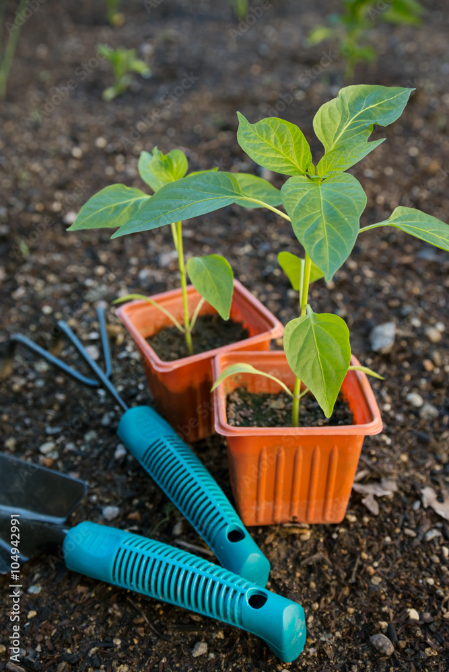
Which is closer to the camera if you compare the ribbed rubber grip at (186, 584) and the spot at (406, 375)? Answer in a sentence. Looking at the ribbed rubber grip at (186, 584) and the spot at (406, 375), the camera sits closer to the ribbed rubber grip at (186, 584).
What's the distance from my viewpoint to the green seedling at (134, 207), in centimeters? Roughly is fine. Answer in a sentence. The green seedling at (134, 207) has a depth from the camera of 40 cm.
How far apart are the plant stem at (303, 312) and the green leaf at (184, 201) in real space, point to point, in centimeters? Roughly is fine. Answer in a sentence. Between the plant stem at (303, 312) and the green leaf at (184, 201), the distance is 8 cm.
